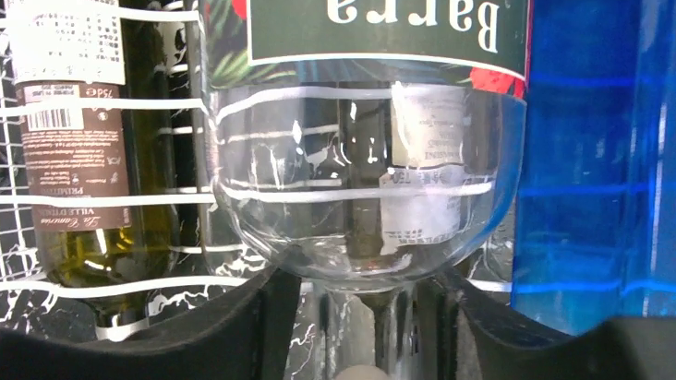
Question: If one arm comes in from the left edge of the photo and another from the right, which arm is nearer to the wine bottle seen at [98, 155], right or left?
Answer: left

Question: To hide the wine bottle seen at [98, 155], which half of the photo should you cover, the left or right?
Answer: left

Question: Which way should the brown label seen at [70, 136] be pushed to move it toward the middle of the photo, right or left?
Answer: right

